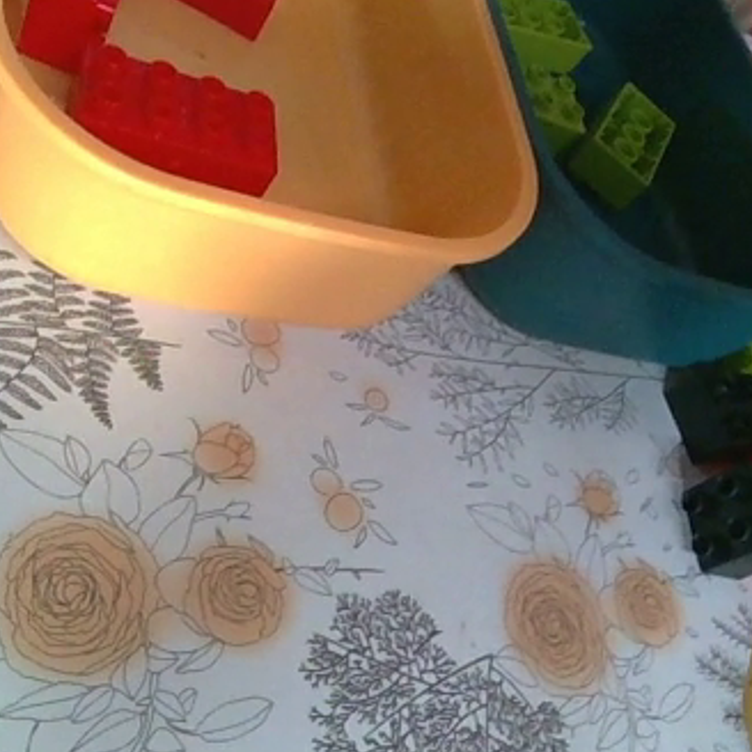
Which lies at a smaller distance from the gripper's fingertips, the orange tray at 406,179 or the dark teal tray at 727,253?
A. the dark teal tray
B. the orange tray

B.

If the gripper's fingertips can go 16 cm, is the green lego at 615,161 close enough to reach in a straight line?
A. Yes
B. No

B.

